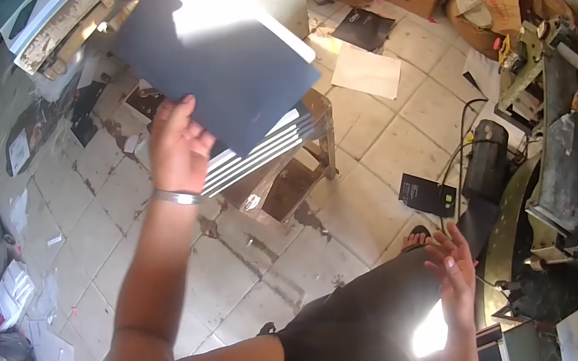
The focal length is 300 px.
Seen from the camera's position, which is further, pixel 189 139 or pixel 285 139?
pixel 285 139

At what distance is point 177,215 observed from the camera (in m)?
0.342

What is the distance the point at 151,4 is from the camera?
0.299 meters

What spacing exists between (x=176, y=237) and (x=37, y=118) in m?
1.651

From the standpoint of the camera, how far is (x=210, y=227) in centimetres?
113.5

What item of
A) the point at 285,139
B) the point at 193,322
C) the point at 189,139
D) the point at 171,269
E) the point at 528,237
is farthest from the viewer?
the point at 193,322

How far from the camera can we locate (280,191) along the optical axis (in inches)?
35.66

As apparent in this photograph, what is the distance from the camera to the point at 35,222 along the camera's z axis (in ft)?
3.743

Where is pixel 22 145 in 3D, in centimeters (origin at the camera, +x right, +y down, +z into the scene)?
(-150.2, -26.3, 121.7)

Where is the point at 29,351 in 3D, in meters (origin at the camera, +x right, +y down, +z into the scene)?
(-1.286, 0.790, 0.892)

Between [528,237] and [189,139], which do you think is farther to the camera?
[528,237]

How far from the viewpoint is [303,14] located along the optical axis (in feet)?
3.713

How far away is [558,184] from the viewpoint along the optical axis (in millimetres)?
346

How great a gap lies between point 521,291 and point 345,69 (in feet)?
3.482

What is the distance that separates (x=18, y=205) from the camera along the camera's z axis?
3.802 ft

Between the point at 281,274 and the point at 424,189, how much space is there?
24.67 inches

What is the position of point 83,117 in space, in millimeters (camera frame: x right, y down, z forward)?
(-1055, -362, 1287)

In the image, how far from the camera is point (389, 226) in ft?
3.491

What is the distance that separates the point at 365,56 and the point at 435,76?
1.047 ft

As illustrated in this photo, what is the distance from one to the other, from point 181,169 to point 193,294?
919 mm

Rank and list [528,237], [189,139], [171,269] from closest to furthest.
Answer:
1. [171,269]
2. [189,139]
3. [528,237]

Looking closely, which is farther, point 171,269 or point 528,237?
point 528,237

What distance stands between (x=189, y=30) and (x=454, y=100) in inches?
46.11
